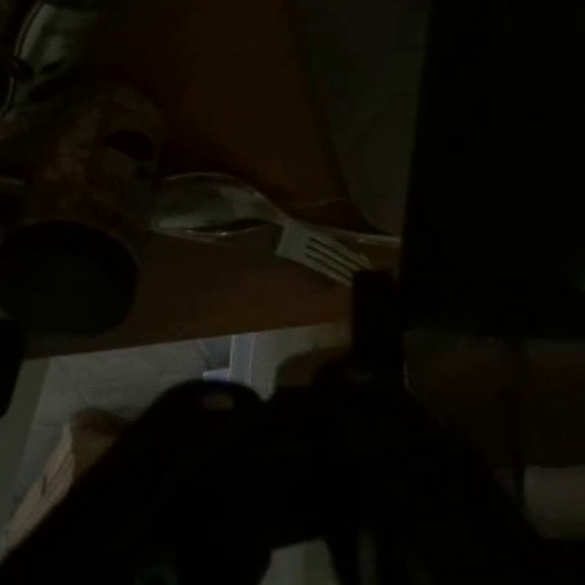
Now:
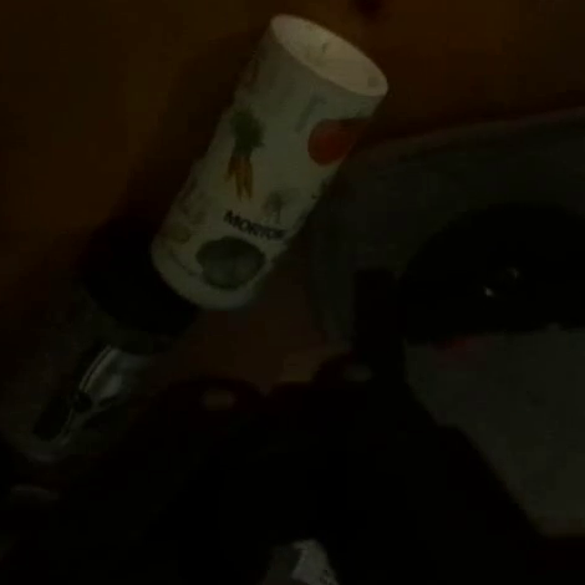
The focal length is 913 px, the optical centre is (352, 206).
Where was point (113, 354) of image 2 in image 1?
[47, 11]
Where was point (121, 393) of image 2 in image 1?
[64, 59]
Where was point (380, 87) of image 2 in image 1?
out of view
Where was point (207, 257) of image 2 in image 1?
out of view
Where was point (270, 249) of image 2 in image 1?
out of view
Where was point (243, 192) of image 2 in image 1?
out of view
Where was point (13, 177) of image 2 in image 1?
out of view
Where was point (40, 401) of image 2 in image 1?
out of view
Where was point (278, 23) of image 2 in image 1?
out of view
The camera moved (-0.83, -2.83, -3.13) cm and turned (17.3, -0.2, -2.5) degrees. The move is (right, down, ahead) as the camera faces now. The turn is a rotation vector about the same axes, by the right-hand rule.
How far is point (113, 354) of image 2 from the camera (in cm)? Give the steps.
Same point in image 1: (47, 11)
Lens distortion: small
Corrected for the turn = (47, 11) rotated by (-17.3, 0.2, 2.5) degrees = (59, 277)
Disparity in y = 277 - 354 = -77 px
Pixels from centre = 277 - 206 = 71 px
Depth = (focal length · move down - pixels from centre · move ahead) / disparity = (913 · (-2.83) - 71 · (-3.13)) / (-77) = (-2583.79 - (-222.23)) / (-77) = -2361.56 / (-77) = 30.7 cm
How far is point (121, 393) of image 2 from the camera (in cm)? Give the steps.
Same point in image 1: (64, 59)
Lens distortion: small
Corrected for the turn = (64, 59) rotated by (-17.3, 0.2, 2.5) degrees = (69, 324)
Disparity in y = 324 - 393 = -69 px
Pixels from centre = 324 - 206 = 118 px
Depth = (focal length · move down - pixels from centre · move ahead) / disparity = (913 · (-2.83) - 118 · (-3.13)) / (-69) = (-2583.79 - (-369.34)) / (-69) = -2214.45 / (-69) = 32.1 cm
